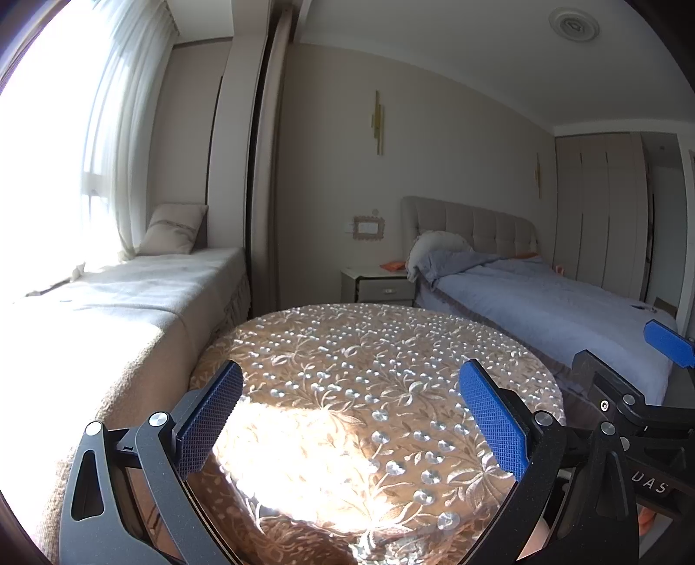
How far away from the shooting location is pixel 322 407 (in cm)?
37.7

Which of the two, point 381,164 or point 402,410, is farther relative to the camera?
point 381,164

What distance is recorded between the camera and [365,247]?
2183mm

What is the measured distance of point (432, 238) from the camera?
1.956 m

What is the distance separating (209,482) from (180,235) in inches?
54.88

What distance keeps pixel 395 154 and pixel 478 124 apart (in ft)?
3.728

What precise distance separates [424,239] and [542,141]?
2.651 m

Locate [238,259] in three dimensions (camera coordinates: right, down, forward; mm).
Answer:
(-560, -165, 1285)

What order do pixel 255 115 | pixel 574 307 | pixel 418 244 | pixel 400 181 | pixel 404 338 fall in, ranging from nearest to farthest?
pixel 404 338 → pixel 574 307 → pixel 255 115 → pixel 418 244 → pixel 400 181

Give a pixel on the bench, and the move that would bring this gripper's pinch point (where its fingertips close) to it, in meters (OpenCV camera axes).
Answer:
[391, 343], offset (0.100, 0.085, 0.468)

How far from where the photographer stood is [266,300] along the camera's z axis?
1.604 m

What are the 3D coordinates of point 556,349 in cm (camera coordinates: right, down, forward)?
(86.4, 23.8, 83.9)

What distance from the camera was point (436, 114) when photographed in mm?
2031

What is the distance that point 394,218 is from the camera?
2.187 meters

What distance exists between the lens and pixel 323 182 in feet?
6.406

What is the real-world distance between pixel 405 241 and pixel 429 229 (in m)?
0.242

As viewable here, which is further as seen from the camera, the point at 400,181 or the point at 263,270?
the point at 400,181

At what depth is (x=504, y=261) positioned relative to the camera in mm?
2060
